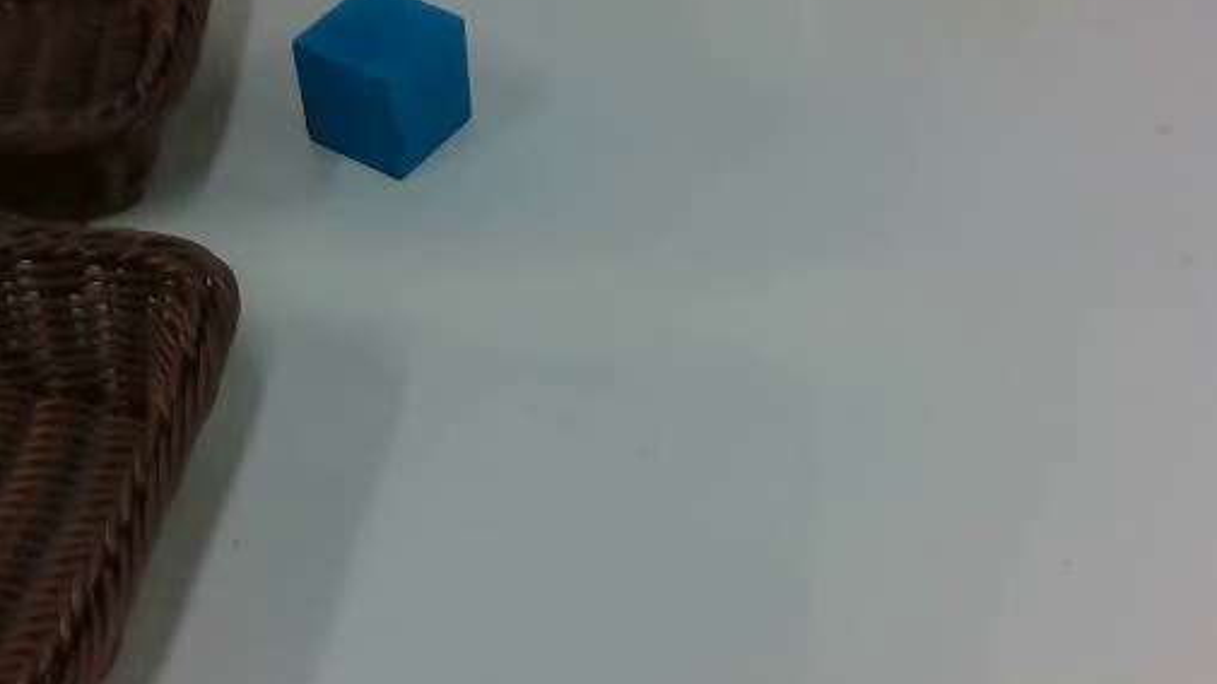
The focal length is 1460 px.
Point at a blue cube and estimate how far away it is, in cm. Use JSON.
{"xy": [381, 78], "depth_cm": 55.2}
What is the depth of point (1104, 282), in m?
0.529
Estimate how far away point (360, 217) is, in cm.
57.3
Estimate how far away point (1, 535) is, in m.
0.467
